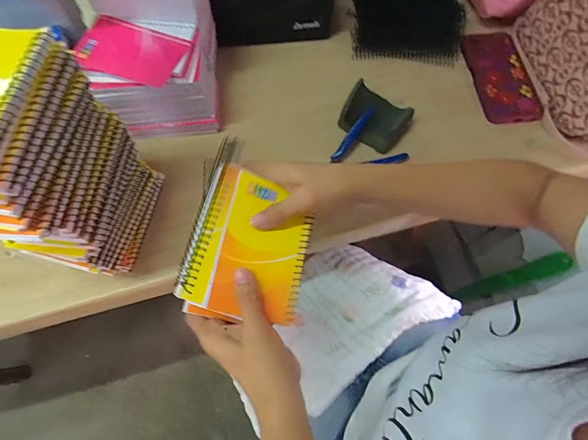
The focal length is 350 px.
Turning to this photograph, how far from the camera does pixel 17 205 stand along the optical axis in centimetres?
25.0

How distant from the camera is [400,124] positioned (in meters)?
0.49

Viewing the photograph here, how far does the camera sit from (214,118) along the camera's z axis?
1.613ft

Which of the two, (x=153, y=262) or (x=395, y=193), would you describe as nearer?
(x=395, y=193)

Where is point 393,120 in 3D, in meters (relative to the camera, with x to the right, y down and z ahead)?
(0.140, -0.139, 0.493)

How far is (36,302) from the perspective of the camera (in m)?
0.43

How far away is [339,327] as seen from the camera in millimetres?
581

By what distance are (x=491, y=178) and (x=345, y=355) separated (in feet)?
1.11

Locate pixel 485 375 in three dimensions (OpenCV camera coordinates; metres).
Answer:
(0.135, 0.110, 0.248)

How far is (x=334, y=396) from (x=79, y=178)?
1.437 ft

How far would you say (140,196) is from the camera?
424 mm

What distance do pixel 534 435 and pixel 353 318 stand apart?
38.9cm

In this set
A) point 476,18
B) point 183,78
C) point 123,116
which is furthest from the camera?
point 476,18

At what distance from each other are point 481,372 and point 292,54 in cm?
51.1

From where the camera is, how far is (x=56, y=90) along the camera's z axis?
0.890ft

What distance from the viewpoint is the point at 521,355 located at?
232 mm

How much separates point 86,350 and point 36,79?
134.2 cm

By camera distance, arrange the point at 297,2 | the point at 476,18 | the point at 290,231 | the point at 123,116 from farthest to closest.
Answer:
the point at 476,18 > the point at 297,2 > the point at 123,116 > the point at 290,231

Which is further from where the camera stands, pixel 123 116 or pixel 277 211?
pixel 123 116

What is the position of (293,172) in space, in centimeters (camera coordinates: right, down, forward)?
(-0.1, -4.4, 32.6)

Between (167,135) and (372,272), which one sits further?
(372,272)

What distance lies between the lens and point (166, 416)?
3.955ft

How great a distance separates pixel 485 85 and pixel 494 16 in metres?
0.14
